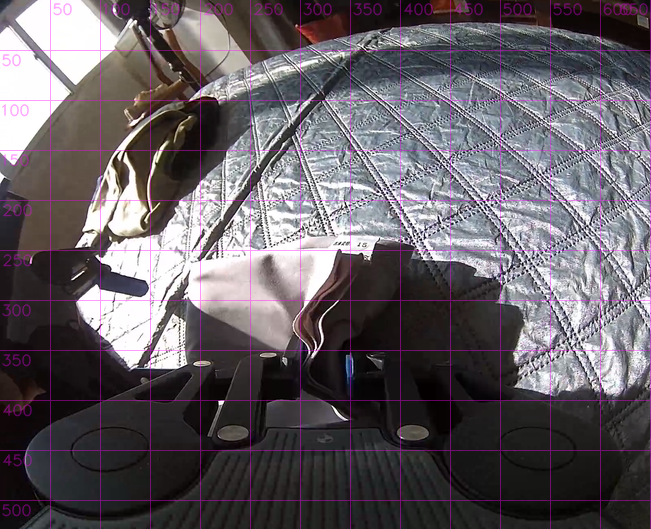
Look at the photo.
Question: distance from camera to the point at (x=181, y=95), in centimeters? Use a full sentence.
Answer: Measured from the camera, the point at (x=181, y=95) is 122.6 centimetres away.

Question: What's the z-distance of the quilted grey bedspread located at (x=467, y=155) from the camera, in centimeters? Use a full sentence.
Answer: The z-distance from the camera to the quilted grey bedspread located at (x=467, y=155) is 19.4 centimetres.

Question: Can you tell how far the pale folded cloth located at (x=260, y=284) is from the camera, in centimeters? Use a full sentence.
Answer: The distance from the camera to the pale folded cloth located at (x=260, y=284) is 15.8 centimetres.

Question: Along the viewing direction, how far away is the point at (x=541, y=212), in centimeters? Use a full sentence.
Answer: Looking through the camera, the point at (x=541, y=212) is about 14.7 centimetres away.

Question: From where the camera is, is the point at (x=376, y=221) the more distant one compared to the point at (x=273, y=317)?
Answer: Yes.

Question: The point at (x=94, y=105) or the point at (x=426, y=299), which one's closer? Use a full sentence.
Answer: Looking at the point at (x=426, y=299) and the point at (x=94, y=105), what sits nearer the lens is the point at (x=426, y=299).

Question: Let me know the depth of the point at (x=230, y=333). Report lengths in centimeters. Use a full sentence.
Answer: From the viewpoint of this photo, the point at (x=230, y=333) is 16.0 centimetres away.

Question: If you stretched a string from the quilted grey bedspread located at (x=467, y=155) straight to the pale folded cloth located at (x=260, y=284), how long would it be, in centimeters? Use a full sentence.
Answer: The distance from the quilted grey bedspread located at (x=467, y=155) to the pale folded cloth located at (x=260, y=284) is 17.1 centimetres.

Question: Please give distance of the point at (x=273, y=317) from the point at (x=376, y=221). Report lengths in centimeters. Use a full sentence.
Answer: The segment joining the point at (x=273, y=317) and the point at (x=376, y=221) has a length of 9.6 centimetres.

